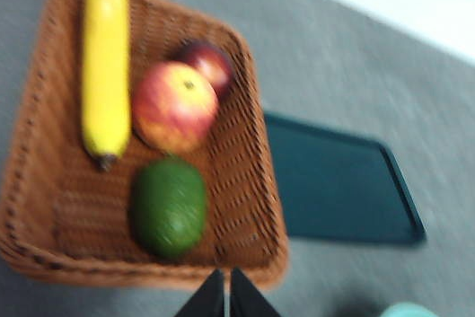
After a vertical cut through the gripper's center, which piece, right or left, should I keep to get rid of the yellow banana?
Right
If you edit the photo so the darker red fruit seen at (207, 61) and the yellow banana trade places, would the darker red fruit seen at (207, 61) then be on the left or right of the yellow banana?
Left
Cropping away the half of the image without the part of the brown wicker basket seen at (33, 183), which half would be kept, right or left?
Left
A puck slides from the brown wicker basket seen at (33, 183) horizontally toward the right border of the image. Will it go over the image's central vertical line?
Yes
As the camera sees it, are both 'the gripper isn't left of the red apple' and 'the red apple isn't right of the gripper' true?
Yes
